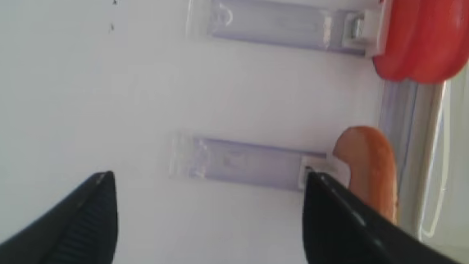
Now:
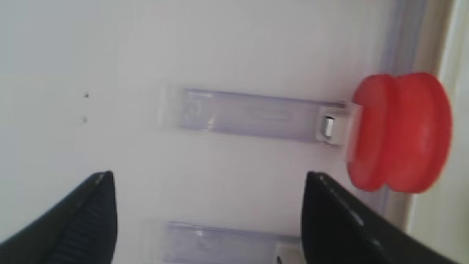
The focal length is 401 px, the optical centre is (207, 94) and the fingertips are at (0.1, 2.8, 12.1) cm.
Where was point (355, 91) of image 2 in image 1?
out of view
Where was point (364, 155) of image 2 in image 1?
[394, 47]
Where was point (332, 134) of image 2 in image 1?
[361, 33]
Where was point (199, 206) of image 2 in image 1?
[225, 118]
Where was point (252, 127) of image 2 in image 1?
[279, 36]
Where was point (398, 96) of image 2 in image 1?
out of view
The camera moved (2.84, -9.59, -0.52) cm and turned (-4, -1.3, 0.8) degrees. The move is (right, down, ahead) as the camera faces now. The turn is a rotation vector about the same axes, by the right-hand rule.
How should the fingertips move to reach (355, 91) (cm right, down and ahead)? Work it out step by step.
In image 1: out of view, so can't triangulate
Estimated depth ≈ 29.8 cm
Right of the camera = (x - centre x) · depth / focal length = (355 - 207) · 29.8 / 401 = 11.0 cm
Down from the camera = (y - centre y) · depth / focal length = (91 - 94) · 29.8 / 401 = -0.2 cm
Offset = (right, down, depth) - fingertips = (11.0, -0.2, 29.8) - (0.1, 2.8, 12.1) = (10.9, -3.0, 17.7) cm
Between the fingers? no
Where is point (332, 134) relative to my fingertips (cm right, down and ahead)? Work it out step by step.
In image 1: (361, 33)
Lens distortion: small
Corrected for the turn = (361, 33) rotated by (4, 1.3, -0.8) degrees = (373, 1)
Shift in y = 1 - 134 = -133 px
Pixels from centre = 1 - 94 = -93 px
Depth = (focal length · move down - pixels from centre · move ahead) / shift = (401 · (-9.59) - (-93) · (-0.52)) / (-133) = (-3845.59 - 48.36) / (-133) = -3893.95 / (-133) = 29.3 cm
Right of the camera = (x - centre x) · depth / focal length = (332 - 207) · 29.3 / 401 = 9.1 cm
Down from the camera = (y - centre y) · depth / focal length = (134 - 94) · 29.3 / 401 = 2.9 cm
Offset = (right, down, depth) - fingertips = (9.1, 2.9, 29.3) - (0.1, 2.8, 12.1) = (9.0, 0.1, 17.2) cm
Between the fingers? no
